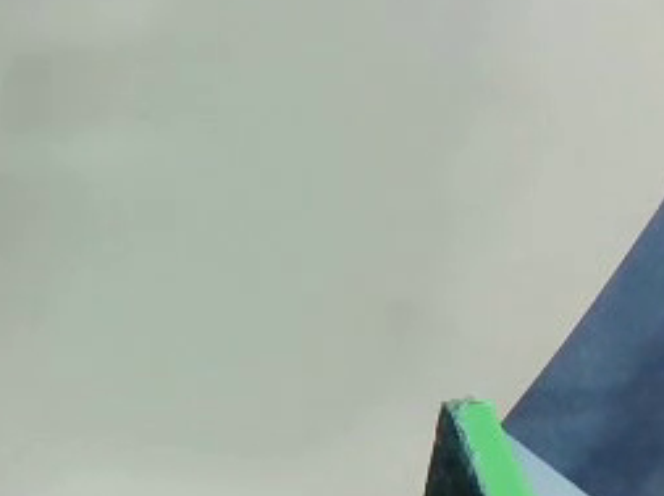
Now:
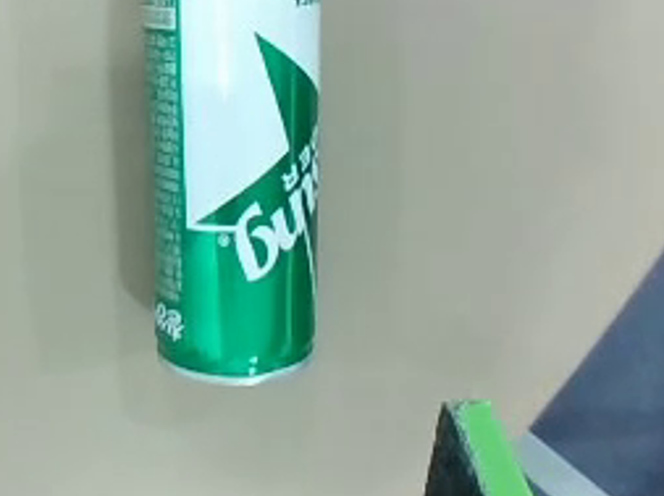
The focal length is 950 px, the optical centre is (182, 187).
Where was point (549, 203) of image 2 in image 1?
[534, 203]
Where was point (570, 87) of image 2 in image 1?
[554, 95]
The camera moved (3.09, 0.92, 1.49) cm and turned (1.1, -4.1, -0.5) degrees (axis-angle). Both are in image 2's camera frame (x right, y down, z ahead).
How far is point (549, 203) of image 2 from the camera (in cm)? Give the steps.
In image 1: (534, 203)
Lens distortion: too large to triangulate
Depth ≈ 36.7 cm
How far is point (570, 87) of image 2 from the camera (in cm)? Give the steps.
In image 1: (554, 95)
Lens distortion: too large to triangulate
Depth ≈ 35.7 cm
